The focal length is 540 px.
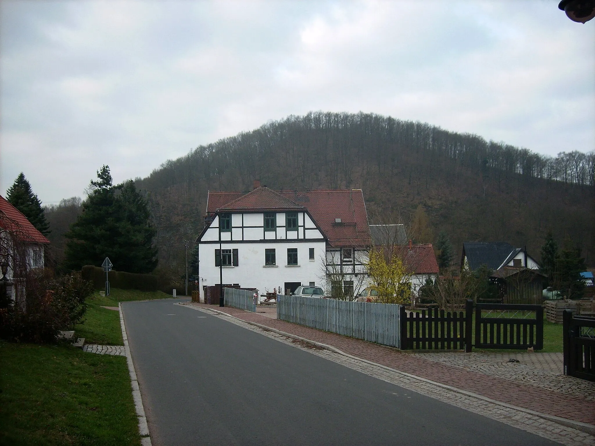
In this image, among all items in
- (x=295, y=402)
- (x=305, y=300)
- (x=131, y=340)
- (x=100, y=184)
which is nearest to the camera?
(x=295, y=402)

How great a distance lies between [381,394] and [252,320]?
657 inches

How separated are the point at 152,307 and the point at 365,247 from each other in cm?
1641

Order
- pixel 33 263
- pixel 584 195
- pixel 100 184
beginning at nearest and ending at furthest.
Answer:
pixel 33 263
pixel 100 184
pixel 584 195

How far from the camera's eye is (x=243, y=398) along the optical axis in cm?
895

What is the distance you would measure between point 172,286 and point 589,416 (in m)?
70.2

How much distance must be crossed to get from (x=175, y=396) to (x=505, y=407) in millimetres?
5344

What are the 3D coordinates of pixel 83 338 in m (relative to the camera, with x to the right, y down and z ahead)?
(-6.14, 3.31, 15.52)

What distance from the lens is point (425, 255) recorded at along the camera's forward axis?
49.8m

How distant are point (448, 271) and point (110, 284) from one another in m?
34.4

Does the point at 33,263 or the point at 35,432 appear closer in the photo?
the point at 35,432

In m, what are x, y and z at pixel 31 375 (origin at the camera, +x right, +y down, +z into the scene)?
(-4.20, 2.41, 8.54)

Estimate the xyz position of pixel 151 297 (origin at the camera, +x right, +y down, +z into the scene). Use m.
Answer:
(-15.79, 8.03, 58.53)

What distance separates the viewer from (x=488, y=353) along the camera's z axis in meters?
14.2

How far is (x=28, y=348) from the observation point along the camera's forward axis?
10820mm

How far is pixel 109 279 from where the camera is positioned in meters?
51.7

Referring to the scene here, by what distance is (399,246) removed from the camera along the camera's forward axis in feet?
90.4

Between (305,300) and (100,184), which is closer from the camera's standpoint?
(305,300)

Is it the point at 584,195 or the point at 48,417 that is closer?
the point at 48,417

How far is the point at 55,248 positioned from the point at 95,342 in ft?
18.0

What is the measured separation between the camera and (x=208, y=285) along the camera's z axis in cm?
4819

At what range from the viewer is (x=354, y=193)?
56281 millimetres

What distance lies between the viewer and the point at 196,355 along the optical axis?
14.0 metres
